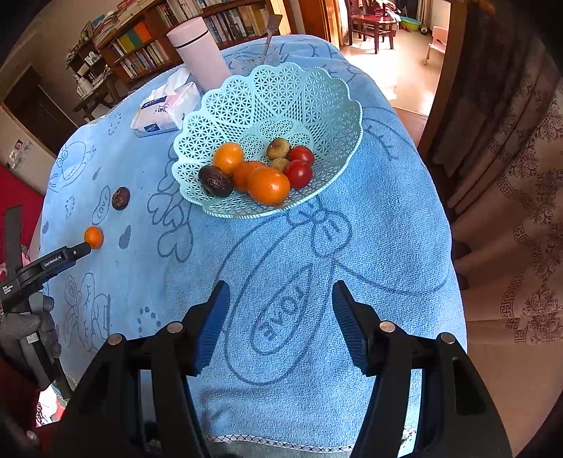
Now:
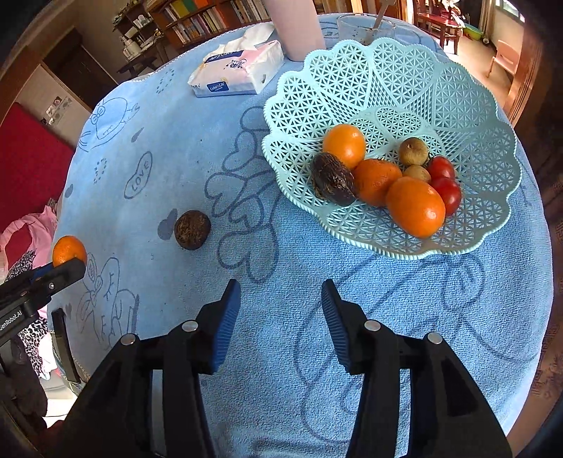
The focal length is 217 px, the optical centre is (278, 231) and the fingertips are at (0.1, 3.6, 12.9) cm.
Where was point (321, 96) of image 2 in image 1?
[216, 124]
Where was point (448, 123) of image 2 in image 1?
[315, 118]
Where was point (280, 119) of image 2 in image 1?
[186, 149]
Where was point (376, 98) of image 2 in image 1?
[259, 115]
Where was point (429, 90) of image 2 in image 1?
[299, 96]
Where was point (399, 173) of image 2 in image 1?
[262, 166]
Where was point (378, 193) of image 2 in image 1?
[244, 183]
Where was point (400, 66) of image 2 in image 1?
[275, 85]
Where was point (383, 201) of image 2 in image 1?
[247, 188]
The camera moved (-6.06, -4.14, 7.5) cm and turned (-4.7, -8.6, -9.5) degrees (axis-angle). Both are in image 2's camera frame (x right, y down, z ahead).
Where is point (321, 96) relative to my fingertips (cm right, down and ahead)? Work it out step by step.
Match in image 1: (216, 124)
Lens distortion: too large to triangulate
Estimated depth ≈ 18.1 cm
Right of the camera ≈ 4.2 cm
Down from the camera ≈ -13.3 cm
Offset = (right, down, depth) − fingertips = (4.2, -13.3, 18.1) − (0.1, 3.6, 12.9) = (4.1, -16.9, 5.2) cm
Between the fingers? no
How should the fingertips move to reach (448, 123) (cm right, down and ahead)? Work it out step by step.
Match in image 1: (315, 118)
Lens distortion: too large to triangulate
Estimated depth ≈ 14.2 cm
Right of the camera ≈ 16.5 cm
Down from the camera ≈ -10.4 cm
Offset = (right, down, depth) − fingertips = (16.5, -10.4, 14.2) − (0.1, 3.6, 12.9) = (16.4, -14.0, 1.3) cm
Between the fingers? no
